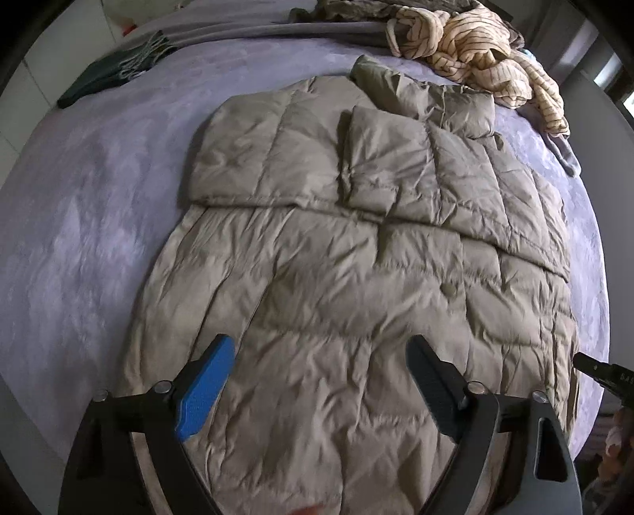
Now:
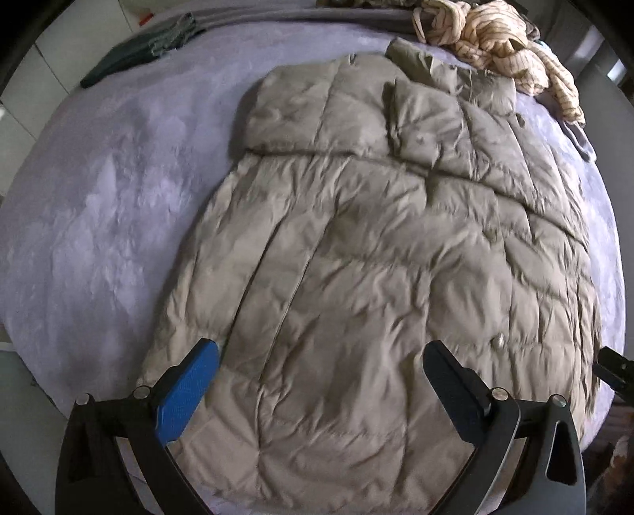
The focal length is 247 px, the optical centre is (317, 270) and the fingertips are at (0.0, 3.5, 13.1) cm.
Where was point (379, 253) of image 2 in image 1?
[314, 325]
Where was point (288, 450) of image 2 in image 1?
[235, 499]
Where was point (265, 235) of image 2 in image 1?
[204, 303]
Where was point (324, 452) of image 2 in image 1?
[266, 504]
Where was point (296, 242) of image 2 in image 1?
[233, 311]
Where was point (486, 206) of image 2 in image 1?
[448, 255]
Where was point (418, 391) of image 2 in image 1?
[353, 459]
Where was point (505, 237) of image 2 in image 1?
[468, 287]
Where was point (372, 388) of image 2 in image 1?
[305, 456]
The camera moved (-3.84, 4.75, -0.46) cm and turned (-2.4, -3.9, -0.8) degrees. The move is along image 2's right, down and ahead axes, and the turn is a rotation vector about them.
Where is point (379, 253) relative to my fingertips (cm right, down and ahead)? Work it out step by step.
In image 1: (314, 325)
Lens distortion: small
Without the rotation = (314, 325) rotated by (2.4, 3.9, 0.8) degrees = (330, 314)
Disparity in y = 314 - 253 = 61 px
Pixels from centre = 314 - 270 = 44 px
Depth = (focal length × move down - pixels from centre × move ahead) / disparity = (247 × 4.75 - 44 × (-0.46)) / 61 = (1173.25 - (-20.24)) / 61 = 1193.49 / 61 = 19.6 cm
Right of the camera = (x - centre x) × depth / focal length = (379 - 317) × 19.6 / 247 = 4.9 cm
Down from the camera = (y - centre y) × depth / focal length = (253 - 270) × 19.6 / 247 = -1.3 cm
Offset = (right, down, depth) - fingertips = (4.9, -1.3, 19.6) - (0.0, 3.5, 13.1) = (4.9, -4.8, 6.5) cm
Is that point where the fingertips would close? no
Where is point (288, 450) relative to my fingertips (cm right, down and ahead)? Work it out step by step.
In image 1: (235, 499)
Lens distortion: too large to triangulate
Depth by eye ≈ 13.8 cm
Right of the camera ≈ -2.0 cm
Down from the camera ≈ 12.5 cm
Offset = (right, down, depth) - fingertips = (-2.0, 12.5, 13.8) - (0.0, 3.5, 13.1) = (-2.0, 9.0, 0.7) cm
Is that point where the fingertips would close? no
